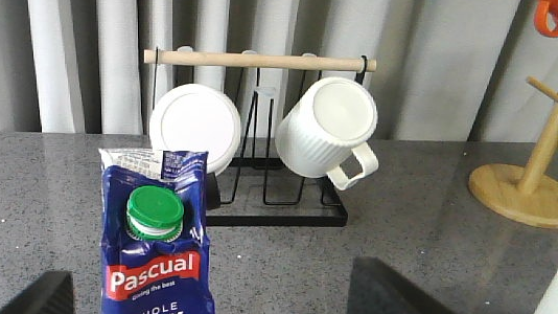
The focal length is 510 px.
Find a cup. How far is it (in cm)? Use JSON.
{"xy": [329, 126], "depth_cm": 49.1}
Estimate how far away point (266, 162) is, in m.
0.62
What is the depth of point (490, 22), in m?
0.68
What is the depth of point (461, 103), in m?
0.76
